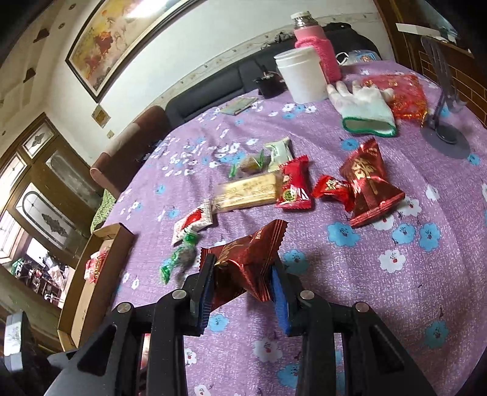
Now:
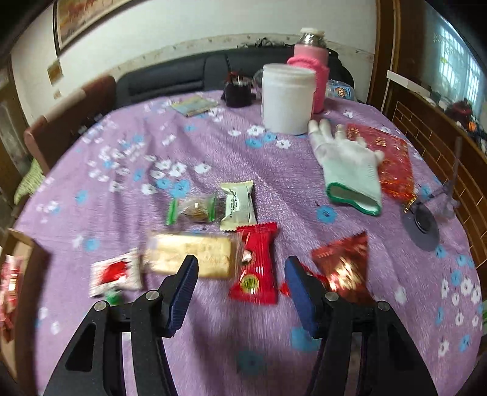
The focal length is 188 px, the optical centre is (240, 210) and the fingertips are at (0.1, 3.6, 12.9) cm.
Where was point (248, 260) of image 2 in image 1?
[286, 181]
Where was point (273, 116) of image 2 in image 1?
[296, 91]
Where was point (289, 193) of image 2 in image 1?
[316, 138]
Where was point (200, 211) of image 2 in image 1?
[251, 163]
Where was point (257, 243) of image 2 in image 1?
[293, 169]
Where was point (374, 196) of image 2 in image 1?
[385, 118]
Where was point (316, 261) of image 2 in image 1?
[342, 173]
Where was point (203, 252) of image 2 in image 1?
[255, 186]
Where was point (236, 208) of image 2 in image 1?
[277, 154]
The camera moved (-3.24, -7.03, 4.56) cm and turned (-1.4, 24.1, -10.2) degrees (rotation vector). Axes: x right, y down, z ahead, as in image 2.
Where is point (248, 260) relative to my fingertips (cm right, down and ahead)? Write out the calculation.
Match in image 1: (286, 181)
Lens distortion: small
Without the rotation = (286, 181) rotated by (1.4, -24.1, 10.2) degrees = (211, 178)
Shift in y = 178 - 260 = -82 px
Pixels from centre = 178 - 210 = -32 px
Depth = (focal length · move down - pixels from centre · move ahead) / shift = (188 · (-7.03) - (-32) · 4.56) / (-82) = (-1321.64 - (-145.92)) / (-82) = -1175.72 / (-82) = 14.3 cm
Right of the camera ≈ 0.6 cm
Down from the camera ≈ 4.0 cm
Offset = (right, down, depth) - fingertips = (0.6, 4.0, 14.3) - (0.1, 3.6, 12.9) = (0.5, 0.4, 1.4) cm
Between the fingers? maybe
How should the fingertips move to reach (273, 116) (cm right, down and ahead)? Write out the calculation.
Match in image 1: (296, 91)
Lens distortion: too large to triangulate
Depth by eye ≈ 25.7 cm
Right of the camera ≈ 5.0 cm
Down from the camera ≈ -14.2 cm
Offset = (right, down, depth) - fingertips = (5.0, -14.2, 25.7) - (0.1, 3.6, 12.9) = (4.9, -17.8, 12.8) cm
Between the fingers? no
